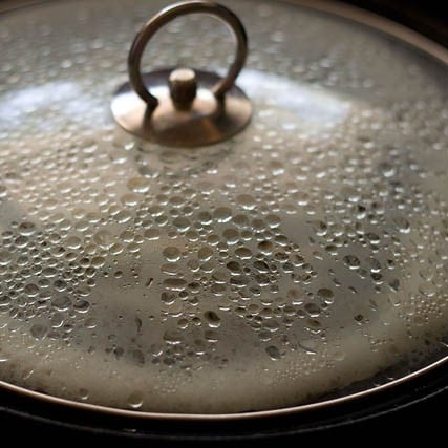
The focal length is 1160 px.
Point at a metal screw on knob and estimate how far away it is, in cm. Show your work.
Location: (183, 87)
Edges: (183, 68), (183, 109)
Apparent size = 109 − 68 = 41 px
Actual size ≈ 1.5 cm
Distance from the camera = focal length × actual size / apparent size = 1160 × 1.5 / 41 = 42.4 cm
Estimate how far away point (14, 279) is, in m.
0.385
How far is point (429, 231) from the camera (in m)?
0.404
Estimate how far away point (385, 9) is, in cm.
51.7
